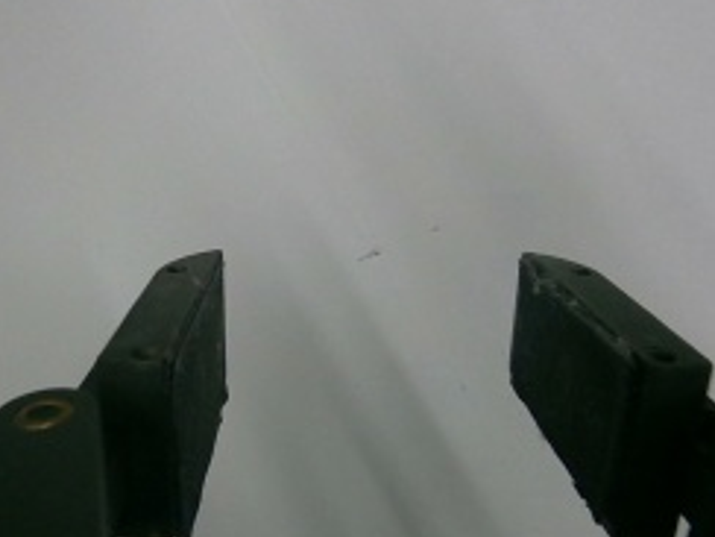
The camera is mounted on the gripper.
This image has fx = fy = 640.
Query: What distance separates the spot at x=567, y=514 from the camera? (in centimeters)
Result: Estimated at 16.2 centimeters.
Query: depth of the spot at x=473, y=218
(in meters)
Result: About 0.174 meters from the camera.
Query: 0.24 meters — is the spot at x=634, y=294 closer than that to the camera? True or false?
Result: True.
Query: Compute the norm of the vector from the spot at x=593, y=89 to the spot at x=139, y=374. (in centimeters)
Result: Looks like 15.6 centimeters.
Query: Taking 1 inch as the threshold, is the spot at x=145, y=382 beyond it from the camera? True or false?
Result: True.
